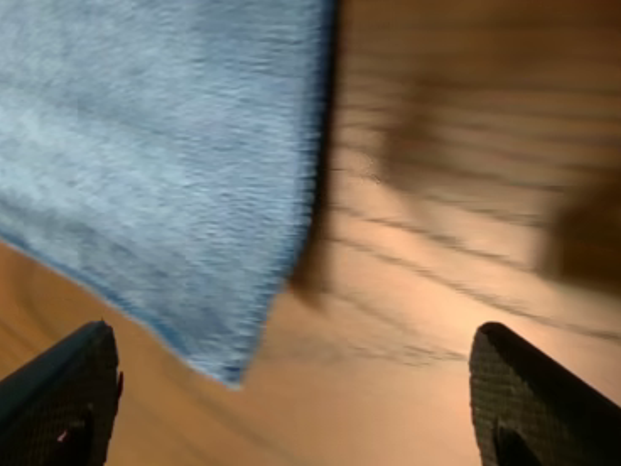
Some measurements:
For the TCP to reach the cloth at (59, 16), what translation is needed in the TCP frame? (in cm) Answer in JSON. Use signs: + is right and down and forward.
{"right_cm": -6.9, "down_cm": -4.3, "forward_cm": 9.4}
